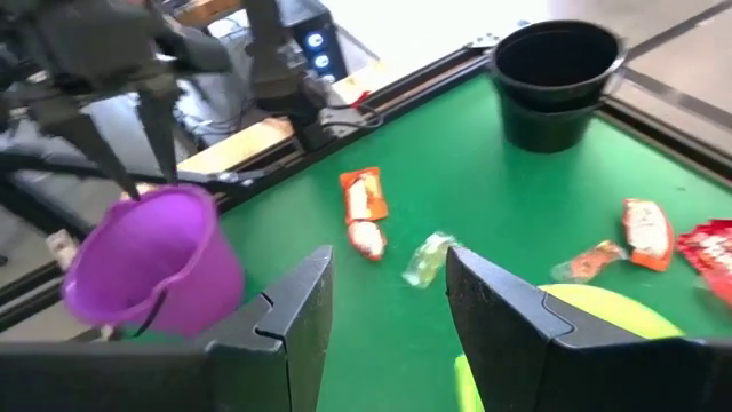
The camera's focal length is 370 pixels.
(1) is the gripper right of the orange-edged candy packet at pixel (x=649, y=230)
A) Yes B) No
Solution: B
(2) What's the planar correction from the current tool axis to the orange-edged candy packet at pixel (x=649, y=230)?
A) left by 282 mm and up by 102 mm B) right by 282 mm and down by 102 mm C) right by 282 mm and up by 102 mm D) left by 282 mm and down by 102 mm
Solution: B
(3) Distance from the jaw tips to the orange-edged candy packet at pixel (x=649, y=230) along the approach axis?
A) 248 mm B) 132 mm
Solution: A
